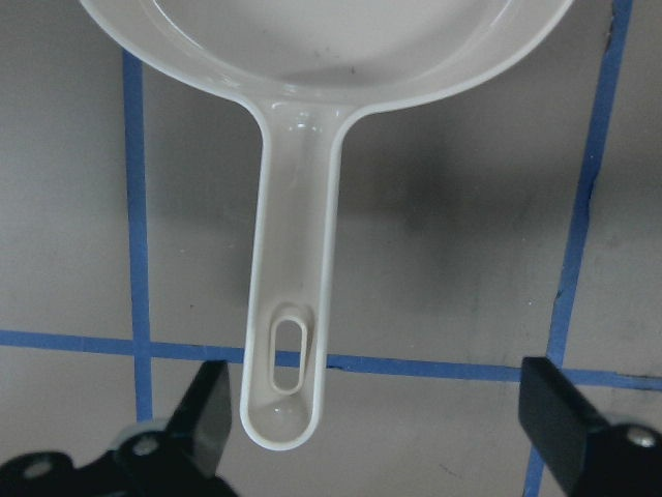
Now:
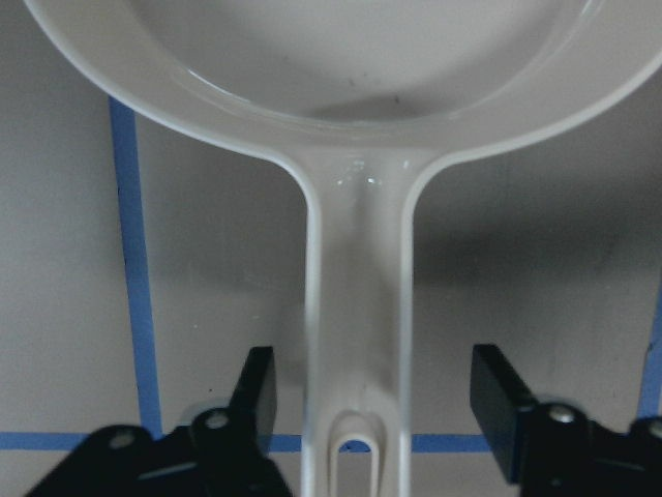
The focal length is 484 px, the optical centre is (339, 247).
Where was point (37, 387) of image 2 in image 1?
[50, 294]
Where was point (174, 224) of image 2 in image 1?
[169, 163]
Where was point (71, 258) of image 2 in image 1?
[84, 186]
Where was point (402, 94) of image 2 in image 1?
[357, 66]
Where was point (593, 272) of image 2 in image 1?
[512, 226]
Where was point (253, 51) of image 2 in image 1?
[239, 24]
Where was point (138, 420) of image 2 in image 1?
[130, 328]
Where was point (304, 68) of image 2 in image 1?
[279, 41]
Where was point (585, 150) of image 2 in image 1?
[508, 122]
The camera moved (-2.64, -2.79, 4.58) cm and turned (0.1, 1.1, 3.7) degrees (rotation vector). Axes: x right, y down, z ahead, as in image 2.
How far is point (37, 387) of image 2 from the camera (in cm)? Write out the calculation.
Match in image 1: (50, 294)
Lens distortion: small
Without the rotation = (50, 294) rotated by (-0.1, -1.1, -3.7) degrees = (41, 314)
Shift in y = 314 - 387 = -73 px
Pixels from centre = 314 - 247 = 67 px
Depth = (focal length * move down - pixels from centre * move ahead) / shift = (484 * (-2.79) - 67 * 4.58) / (-73) = (-1350.36 - 306.86) / (-73) = -1657.22 / (-73) = 22.7 cm
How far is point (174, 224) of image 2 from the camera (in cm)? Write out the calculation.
Match in image 1: (169, 163)
Lens distortion: small
Without the rotation = (169, 163) rotated by (-0.1, -1.1, -3.7) degrees = (153, 175)
Shift in y = 175 - 224 = -49 px
Pixels from centre = 175 - 247 = -72 px
Depth = (focal length * move down - pixels from centre * move ahead) / shift = (484 * (-2.79) - (-72) * 4.58) / (-49) = (-1350.36 - (-329.76)) / (-49) = -1020.6 / (-49) = 20.8 cm
